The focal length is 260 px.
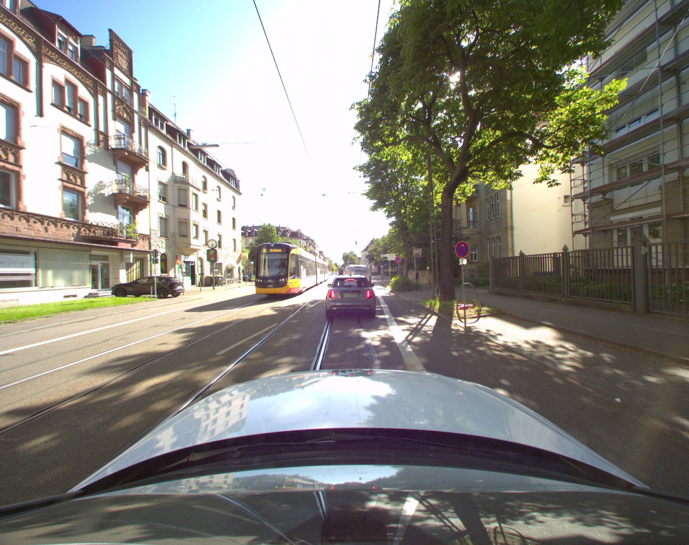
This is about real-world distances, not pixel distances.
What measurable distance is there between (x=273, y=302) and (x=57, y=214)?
14864 mm

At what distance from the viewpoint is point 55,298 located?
15.6 metres

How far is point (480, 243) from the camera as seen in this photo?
2688 centimetres

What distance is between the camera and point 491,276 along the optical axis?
14804 millimetres

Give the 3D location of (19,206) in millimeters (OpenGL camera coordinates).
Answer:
(-17974, 3492, -14059)

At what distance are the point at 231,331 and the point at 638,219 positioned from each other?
17234 mm

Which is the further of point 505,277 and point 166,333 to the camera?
point 505,277

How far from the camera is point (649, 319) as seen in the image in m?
6.60

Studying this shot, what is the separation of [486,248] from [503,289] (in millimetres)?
13681

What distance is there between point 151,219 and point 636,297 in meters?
31.5

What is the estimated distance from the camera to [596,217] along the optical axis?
13482 millimetres

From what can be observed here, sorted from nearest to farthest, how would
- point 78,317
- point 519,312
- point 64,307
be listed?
point 519,312 → point 78,317 → point 64,307

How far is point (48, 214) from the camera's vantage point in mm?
15385

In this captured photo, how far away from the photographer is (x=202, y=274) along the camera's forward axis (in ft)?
106

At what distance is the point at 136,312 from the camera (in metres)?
11.7

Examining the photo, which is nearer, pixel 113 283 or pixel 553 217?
pixel 113 283

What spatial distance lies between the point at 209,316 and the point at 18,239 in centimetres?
1293

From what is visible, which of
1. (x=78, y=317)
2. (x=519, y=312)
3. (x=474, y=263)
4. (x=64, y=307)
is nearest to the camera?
(x=519, y=312)

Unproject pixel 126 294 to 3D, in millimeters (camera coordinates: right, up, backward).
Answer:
(-15160, -1562, -17517)

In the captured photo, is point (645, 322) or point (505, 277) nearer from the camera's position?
point (645, 322)

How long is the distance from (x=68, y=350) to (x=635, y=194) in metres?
22.3

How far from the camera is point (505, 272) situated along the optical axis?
13620 millimetres

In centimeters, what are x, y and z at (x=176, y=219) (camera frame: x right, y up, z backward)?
(-1801, 532, -2689)
